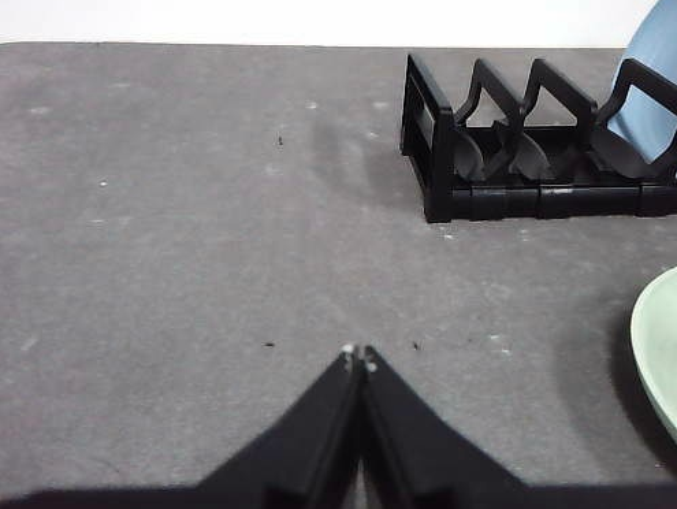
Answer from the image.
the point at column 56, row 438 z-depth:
26.0cm
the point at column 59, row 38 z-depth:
73.3cm
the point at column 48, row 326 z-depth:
31.5cm
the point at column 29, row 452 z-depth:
25.4cm
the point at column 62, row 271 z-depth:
35.3cm
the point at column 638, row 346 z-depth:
27.5cm
